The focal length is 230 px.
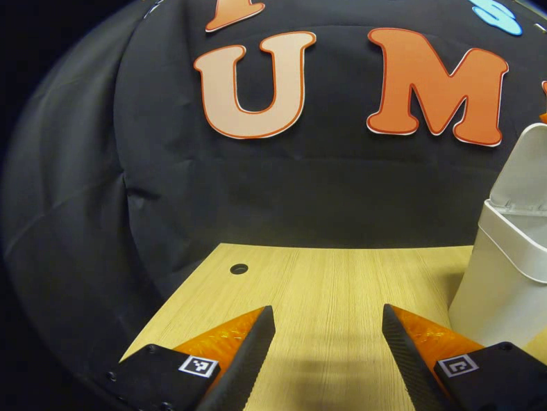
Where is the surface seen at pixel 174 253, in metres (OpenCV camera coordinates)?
(-0.328, 0.166, 0.657)

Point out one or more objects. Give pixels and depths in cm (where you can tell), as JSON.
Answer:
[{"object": "bin", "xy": [522, 286]}, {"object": "bench", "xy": [327, 273], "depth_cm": 53.8}, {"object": "tilted lid", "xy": [543, 169]}]

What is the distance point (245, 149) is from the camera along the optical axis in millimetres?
526

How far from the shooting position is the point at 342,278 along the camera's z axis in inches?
20.06

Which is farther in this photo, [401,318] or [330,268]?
[330,268]

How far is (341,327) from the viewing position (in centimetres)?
36.6

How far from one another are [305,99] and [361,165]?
0.705 feet

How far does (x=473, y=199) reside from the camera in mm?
421

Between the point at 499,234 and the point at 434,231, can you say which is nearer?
the point at 499,234

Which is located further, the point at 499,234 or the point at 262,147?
the point at 262,147

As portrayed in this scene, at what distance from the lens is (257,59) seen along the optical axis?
409 millimetres

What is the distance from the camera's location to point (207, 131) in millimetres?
530

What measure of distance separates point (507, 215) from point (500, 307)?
19.1 cm

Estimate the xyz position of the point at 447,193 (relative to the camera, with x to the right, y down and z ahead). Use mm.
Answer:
(447, -41, 448)

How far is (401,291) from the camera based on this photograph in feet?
1.367

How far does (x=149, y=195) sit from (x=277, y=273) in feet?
1.434

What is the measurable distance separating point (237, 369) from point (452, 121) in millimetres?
591

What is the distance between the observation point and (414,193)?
475 millimetres
